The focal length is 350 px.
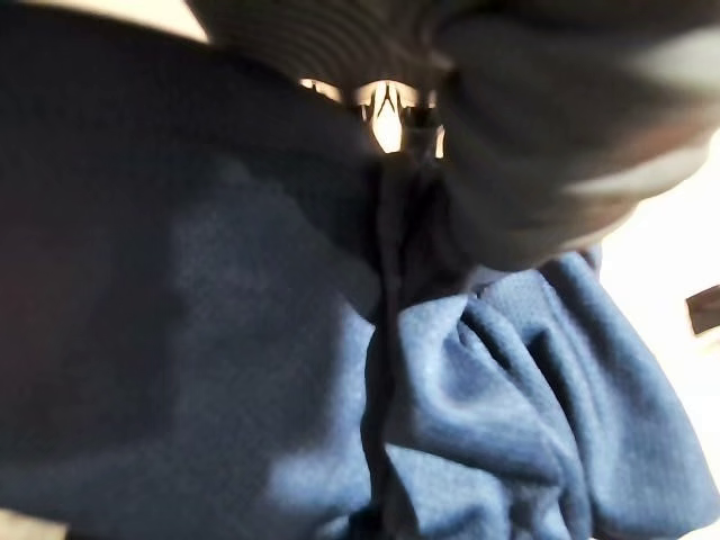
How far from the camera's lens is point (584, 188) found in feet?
0.243

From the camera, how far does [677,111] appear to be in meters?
0.058

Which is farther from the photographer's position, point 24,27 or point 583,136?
point 24,27

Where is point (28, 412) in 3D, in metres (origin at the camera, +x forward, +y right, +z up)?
(0.097, -0.094, -0.034)

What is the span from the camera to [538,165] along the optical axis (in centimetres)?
7.3

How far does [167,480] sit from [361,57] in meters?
0.142

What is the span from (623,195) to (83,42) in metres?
0.153

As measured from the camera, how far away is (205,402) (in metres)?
0.097

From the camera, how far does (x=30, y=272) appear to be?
9.8 cm

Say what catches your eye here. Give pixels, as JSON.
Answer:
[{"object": "navy garment", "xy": [473, 416]}]

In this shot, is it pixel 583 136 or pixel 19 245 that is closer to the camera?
pixel 583 136

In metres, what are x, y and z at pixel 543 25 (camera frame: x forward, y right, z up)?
(0.053, 0.027, 0.040)

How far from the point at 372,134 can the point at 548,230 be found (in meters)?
0.068

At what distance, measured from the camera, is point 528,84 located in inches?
2.44

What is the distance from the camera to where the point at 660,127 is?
0.061m

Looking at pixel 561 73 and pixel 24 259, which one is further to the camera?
pixel 24 259

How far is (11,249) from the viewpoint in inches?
3.81
